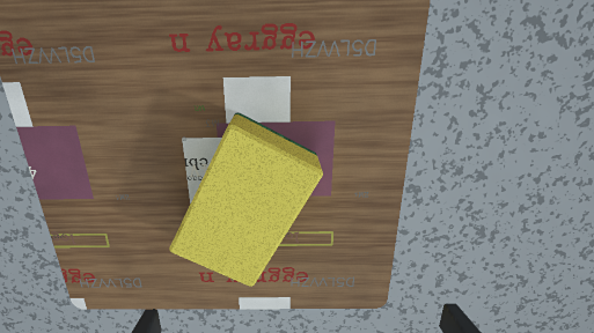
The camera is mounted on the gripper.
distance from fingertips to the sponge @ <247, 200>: 9.8 cm
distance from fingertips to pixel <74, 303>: 24.8 cm
